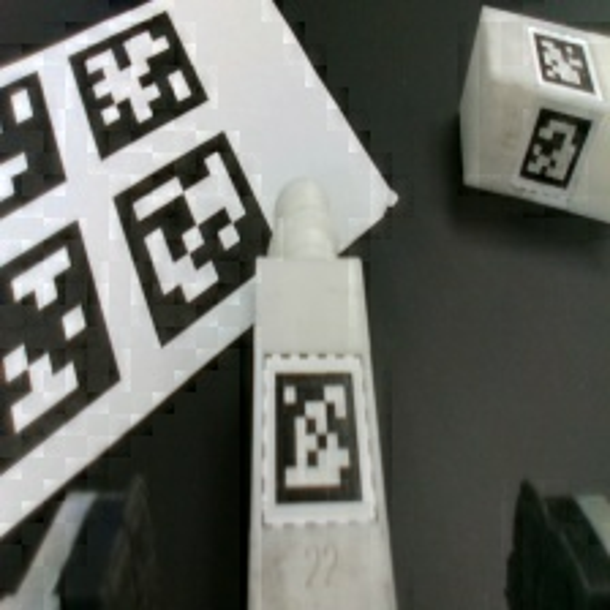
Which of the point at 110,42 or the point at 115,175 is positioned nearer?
the point at 115,175

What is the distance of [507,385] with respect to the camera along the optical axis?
0.147m

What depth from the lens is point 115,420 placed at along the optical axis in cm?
13.3

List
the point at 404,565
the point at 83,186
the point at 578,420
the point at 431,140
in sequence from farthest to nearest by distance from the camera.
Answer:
the point at 431,140
the point at 83,186
the point at 578,420
the point at 404,565

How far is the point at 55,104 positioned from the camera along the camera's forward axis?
18.6 cm

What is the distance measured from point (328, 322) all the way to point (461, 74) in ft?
0.458

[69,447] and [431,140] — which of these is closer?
[69,447]

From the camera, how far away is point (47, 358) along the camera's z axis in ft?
0.457

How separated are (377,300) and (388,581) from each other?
7.6cm

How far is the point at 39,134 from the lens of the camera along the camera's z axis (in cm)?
17.8

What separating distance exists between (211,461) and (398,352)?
6.6cm

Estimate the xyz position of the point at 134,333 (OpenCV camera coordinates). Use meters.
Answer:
(-0.059, 0.006, 0.145)

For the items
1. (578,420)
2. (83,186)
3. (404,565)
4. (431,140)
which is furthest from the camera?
(431,140)

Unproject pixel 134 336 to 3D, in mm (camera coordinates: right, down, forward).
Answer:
(-58, 7, 145)

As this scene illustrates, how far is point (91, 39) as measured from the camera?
20.5 cm

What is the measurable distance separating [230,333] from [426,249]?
78 mm

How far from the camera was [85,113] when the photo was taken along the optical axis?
0.607 ft

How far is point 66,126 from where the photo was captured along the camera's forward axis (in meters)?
0.181

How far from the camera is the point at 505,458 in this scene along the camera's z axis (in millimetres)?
137

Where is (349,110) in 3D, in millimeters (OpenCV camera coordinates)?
(19, -49, 198)

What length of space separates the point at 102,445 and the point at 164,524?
0.083ft

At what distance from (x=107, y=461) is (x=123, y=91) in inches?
4.11

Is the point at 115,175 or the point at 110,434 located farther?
the point at 115,175
